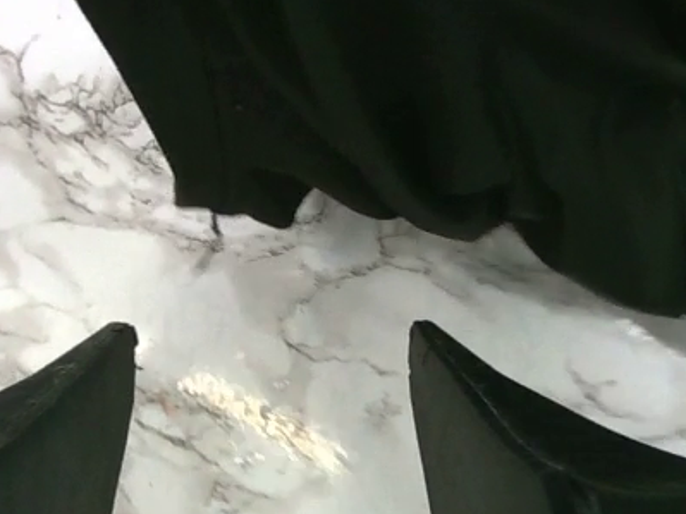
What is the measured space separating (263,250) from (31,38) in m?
0.18

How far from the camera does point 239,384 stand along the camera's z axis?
319 mm

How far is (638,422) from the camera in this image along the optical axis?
28.3 centimetres

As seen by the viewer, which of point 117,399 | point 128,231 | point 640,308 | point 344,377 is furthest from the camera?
point 128,231

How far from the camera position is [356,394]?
30.7 cm

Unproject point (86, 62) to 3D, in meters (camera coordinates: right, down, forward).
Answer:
(-0.137, -0.104, 0.351)

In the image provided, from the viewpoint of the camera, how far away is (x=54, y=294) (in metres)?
0.34

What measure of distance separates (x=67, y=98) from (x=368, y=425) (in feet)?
0.76

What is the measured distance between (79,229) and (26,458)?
0.28 m

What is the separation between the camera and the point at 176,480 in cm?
32.1

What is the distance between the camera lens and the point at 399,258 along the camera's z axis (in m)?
0.31

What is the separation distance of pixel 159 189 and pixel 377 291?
0.12m

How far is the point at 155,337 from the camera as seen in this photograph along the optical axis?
32.9cm

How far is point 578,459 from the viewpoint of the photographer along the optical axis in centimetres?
7.6

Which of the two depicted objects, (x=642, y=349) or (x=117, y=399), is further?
(x=642, y=349)

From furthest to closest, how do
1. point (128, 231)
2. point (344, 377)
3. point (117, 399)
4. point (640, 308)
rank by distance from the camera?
point (128, 231), point (344, 377), point (640, 308), point (117, 399)

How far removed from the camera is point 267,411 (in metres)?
0.32

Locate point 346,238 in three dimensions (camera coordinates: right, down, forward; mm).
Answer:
(1, -9, 313)

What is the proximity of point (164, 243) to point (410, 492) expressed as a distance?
0.543 feet

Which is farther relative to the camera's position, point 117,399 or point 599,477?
point 117,399

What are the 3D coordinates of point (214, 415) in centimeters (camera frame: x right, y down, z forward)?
(-6.2, 7.6, 32.0)

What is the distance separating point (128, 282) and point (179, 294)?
0.096 ft

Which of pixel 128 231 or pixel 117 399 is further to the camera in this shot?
pixel 128 231
